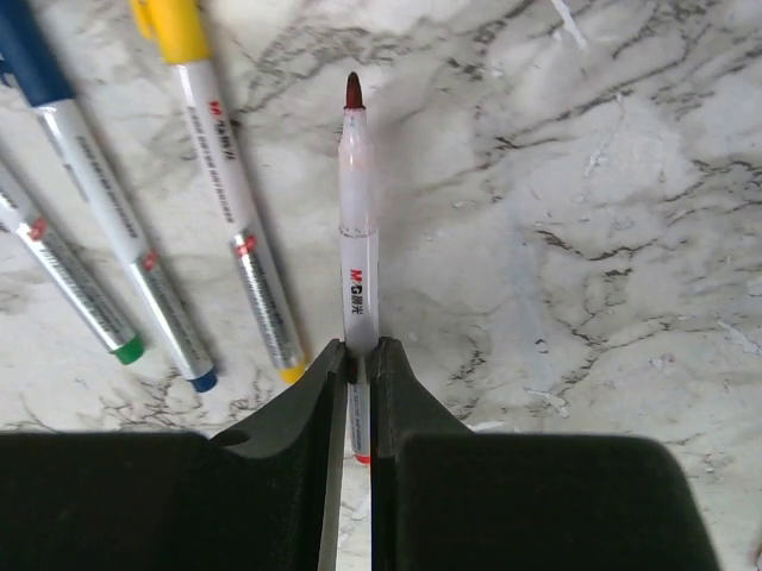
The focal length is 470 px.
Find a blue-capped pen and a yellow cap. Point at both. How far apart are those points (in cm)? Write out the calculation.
Blue-capped pen: pixel (30, 64), depth: about 11.6 cm
Yellow cap: pixel (170, 23), depth: about 10.6 cm
Difference across the image: about 4.0 cm
Depth difference = 11.6 - 10.6 = 1.0 cm
Straight-line distance = sqrt(difference across the image^2 + depth difference^2) = sqrt(4.0^2 + 1.0^2) = 4.1 cm
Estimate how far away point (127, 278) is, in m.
0.157
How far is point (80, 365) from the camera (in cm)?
18.3
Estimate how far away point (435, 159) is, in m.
0.122
